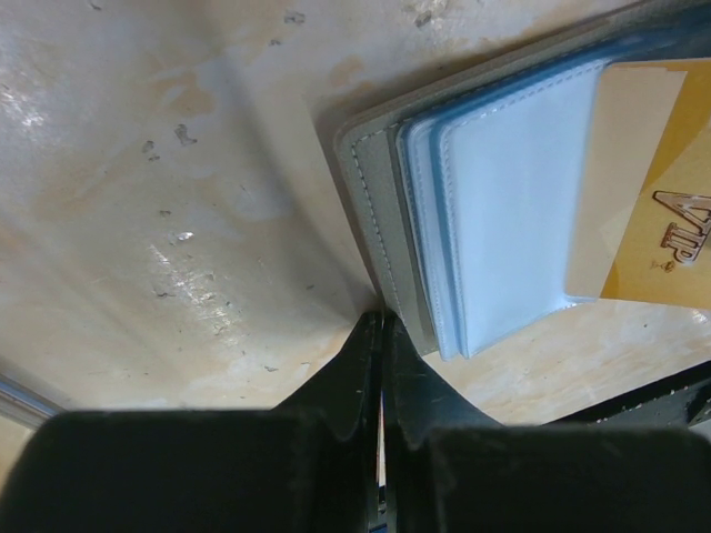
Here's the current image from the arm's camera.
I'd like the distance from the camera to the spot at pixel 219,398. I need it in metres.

About 0.161 metres

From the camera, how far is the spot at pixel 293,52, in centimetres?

About 8.1 centimetres

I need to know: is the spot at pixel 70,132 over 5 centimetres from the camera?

Yep

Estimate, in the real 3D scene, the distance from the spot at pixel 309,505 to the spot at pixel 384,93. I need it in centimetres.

About 7.6 centimetres

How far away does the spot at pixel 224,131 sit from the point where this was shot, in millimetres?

About 89 millimetres

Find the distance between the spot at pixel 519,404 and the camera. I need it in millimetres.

About 252 millimetres

